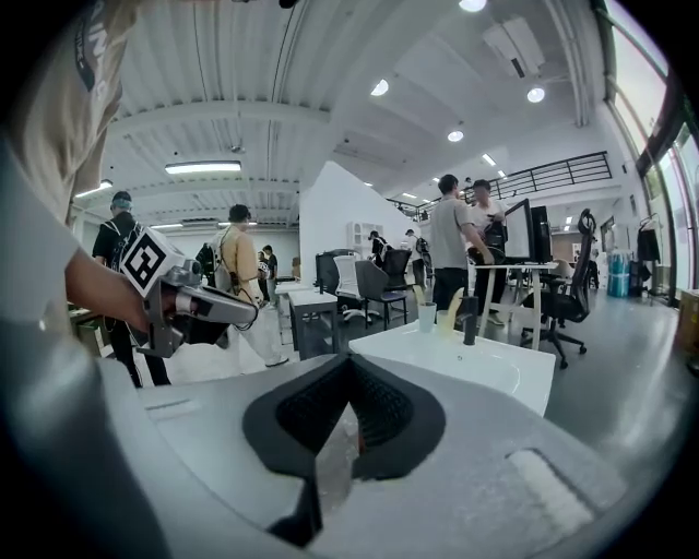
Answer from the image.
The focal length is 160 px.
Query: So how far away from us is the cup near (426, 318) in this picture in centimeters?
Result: 64 centimetres.
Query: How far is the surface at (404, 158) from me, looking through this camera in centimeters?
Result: 582 centimetres.
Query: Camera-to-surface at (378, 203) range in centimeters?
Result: 423 centimetres.
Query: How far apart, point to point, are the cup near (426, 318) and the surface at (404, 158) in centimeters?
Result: 746 centimetres.
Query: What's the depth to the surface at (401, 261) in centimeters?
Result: 223 centimetres.
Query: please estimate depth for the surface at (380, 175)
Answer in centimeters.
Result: 673 centimetres.
